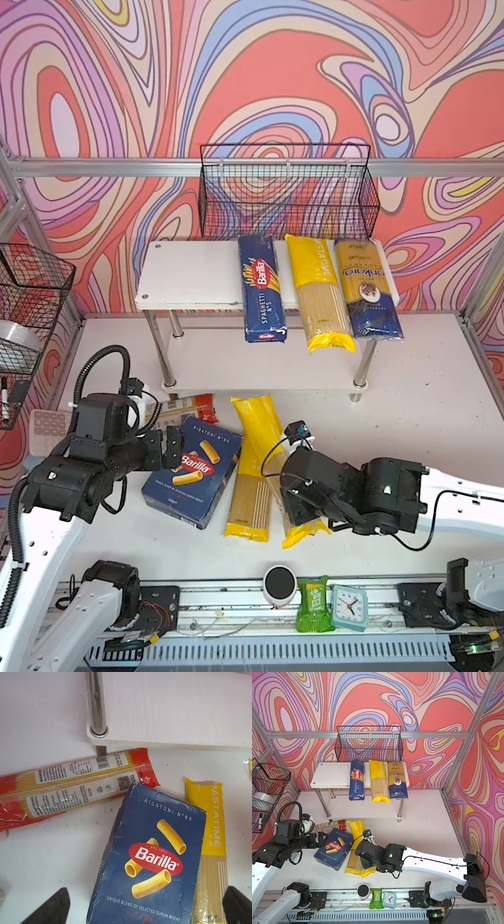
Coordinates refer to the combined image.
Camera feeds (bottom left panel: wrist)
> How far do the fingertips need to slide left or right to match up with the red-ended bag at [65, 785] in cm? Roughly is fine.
left 13 centimetres
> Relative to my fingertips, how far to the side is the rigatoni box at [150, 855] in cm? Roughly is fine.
right 1 centimetre
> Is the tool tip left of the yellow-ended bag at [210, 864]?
yep
